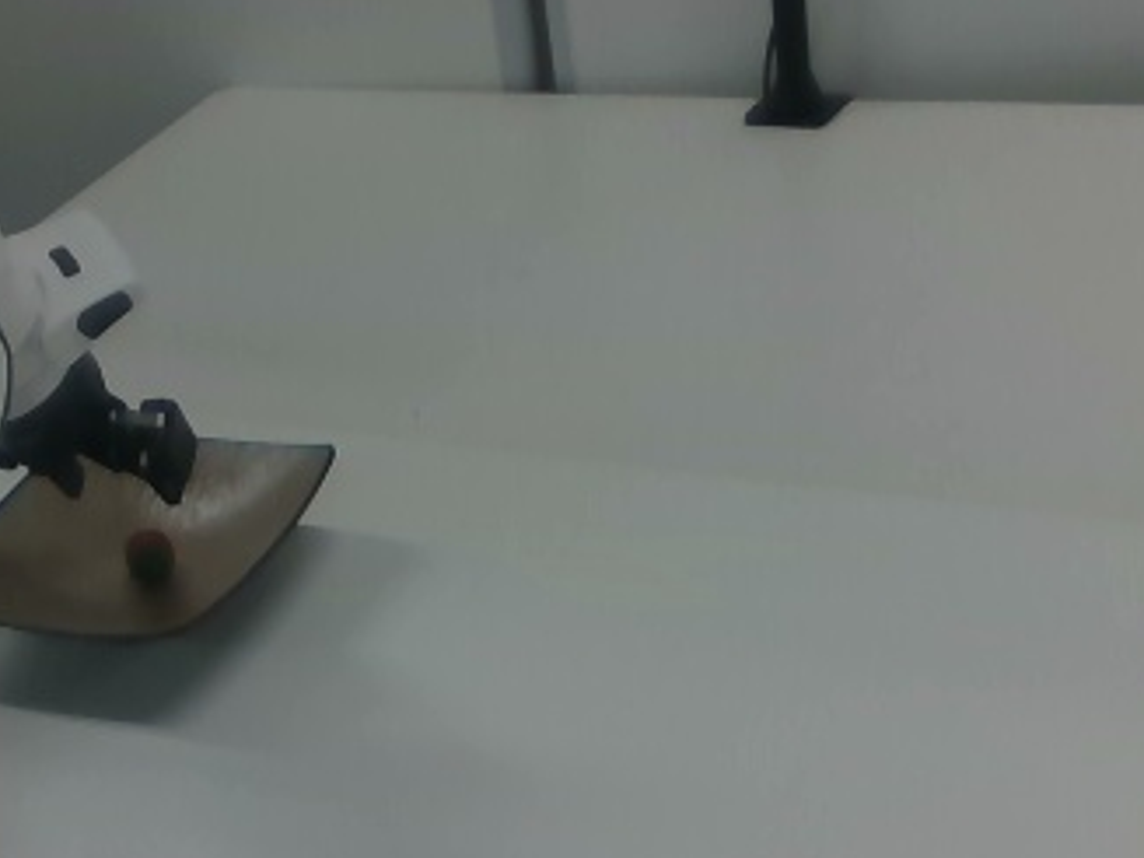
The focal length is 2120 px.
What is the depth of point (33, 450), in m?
1.186
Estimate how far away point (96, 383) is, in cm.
118.9
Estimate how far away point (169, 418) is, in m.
1.210
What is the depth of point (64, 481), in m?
1.306
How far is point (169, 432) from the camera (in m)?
1.212
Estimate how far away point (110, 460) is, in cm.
123.2
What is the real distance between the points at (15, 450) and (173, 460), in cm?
9.3
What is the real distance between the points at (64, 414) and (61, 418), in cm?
0.3
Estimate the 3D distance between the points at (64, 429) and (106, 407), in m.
0.034
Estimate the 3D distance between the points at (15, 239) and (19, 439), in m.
0.111
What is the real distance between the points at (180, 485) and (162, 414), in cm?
8.6
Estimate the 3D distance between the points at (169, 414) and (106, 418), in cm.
3.6
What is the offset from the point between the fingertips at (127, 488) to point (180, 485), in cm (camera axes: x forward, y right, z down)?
-3.2, 3.5, -0.1
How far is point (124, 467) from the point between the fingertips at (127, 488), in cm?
7.8
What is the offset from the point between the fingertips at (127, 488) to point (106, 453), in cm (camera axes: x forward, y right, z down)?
-8.6, -0.3, -1.8
